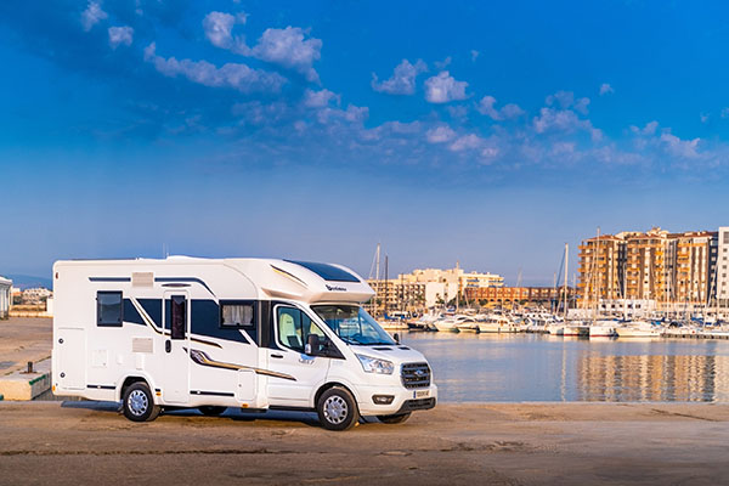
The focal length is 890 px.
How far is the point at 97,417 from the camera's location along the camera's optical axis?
15531mm

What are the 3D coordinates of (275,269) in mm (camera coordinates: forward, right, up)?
(14359, -1439, -421)

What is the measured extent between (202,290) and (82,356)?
2.55 m

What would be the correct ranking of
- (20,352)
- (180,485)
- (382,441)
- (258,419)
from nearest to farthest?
(180,485) → (382,441) → (258,419) → (20,352)

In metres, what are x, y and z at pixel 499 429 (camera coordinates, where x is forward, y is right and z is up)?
(14.52, 2.21, -3.04)

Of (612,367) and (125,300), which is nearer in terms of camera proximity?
(125,300)

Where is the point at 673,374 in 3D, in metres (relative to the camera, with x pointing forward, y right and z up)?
(59.06, 20.50, -8.74)

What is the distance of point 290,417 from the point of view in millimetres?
15734

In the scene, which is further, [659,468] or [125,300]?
[125,300]

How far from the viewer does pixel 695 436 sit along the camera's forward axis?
45.4ft

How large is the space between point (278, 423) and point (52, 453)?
14.8 ft

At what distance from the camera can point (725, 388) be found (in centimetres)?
4962

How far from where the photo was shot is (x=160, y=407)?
15078 millimetres

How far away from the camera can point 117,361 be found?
15117 mm

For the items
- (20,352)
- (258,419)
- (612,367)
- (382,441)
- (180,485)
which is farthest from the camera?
(612,367)

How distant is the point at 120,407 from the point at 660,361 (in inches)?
2582

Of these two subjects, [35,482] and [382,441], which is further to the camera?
[382,441]

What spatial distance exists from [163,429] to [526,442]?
18.4 feet

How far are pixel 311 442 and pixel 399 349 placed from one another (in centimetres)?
249

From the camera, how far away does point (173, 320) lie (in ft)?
48.8

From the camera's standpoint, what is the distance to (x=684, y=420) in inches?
648

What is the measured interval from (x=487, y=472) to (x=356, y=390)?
143 inches

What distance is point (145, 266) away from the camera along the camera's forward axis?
49.5 feet
